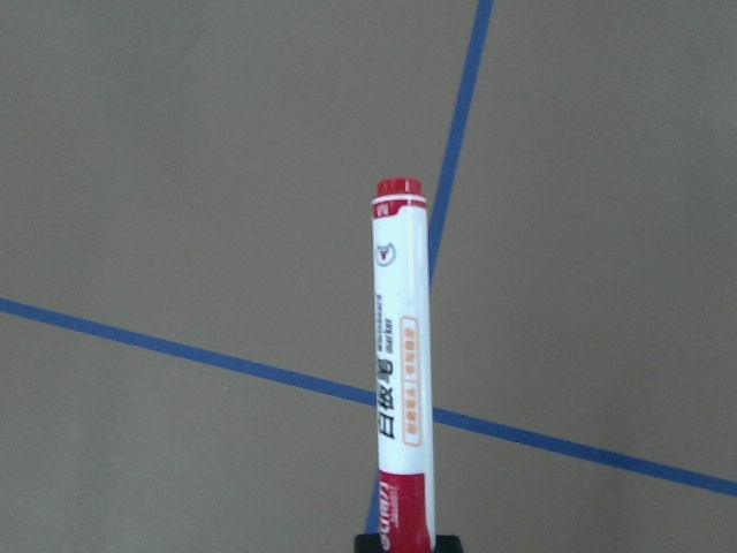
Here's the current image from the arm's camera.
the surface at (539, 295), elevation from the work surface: 0 cm
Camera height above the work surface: 37 cm
